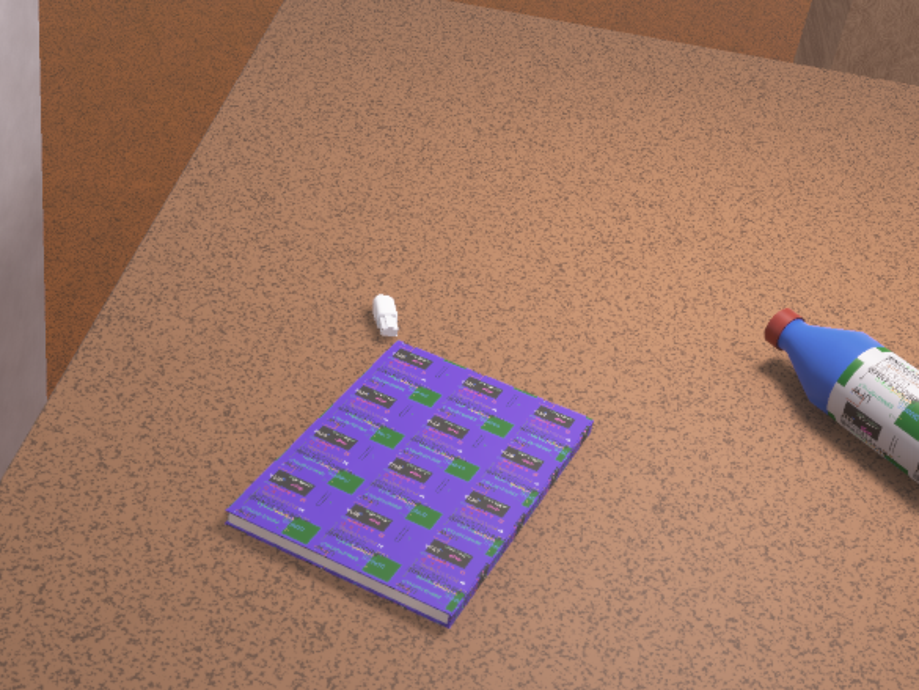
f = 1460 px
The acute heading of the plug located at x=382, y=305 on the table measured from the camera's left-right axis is 79°.
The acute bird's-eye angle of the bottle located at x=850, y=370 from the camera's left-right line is 54°.
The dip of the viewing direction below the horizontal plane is 34°.
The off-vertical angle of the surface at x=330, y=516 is 90°.
